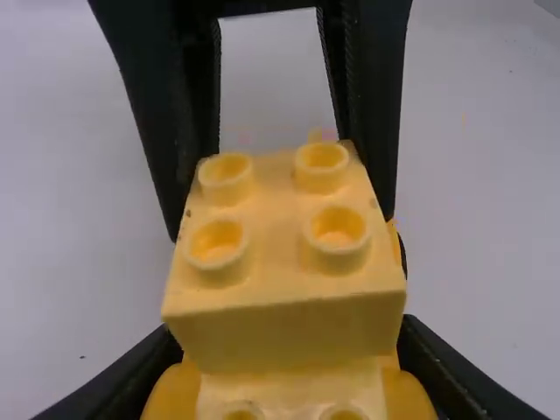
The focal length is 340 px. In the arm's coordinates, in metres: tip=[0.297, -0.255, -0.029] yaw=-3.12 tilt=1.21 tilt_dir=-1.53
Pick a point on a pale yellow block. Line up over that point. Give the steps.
Pale yellow block: pixel (327, 393)
Going straight down, the gripper lands at: (289, 337)
Error right in the picture ~ 0.009 m
Error up in the picture ~ -0.021 m
Picture right, in the arm's axes = (cos(yaw), sin(yaw)) = (cos(-3.12), sin(-3.12)) = (-1.000, -0.022)
Picture up, in the arm's axes = (-sin(yaw), cos(yaw)) = (0.022, -1.000)
Move = error right * picture right + error up * picture up = 0.009 * (-1.000, -0.022) + (-0.021) * (0.022, -1.000) = (-0.009, 0.021) m
New position = tip + move = (0.297, -0.255) + (-0.009, 0.021) = (0.288, -0.234) m
Distance to move = sqrt((-0.009)**2 + 0.021**2) = 0.023 m
Already lined up (within 0.02 m)? 0.023 >= 0.02, so no
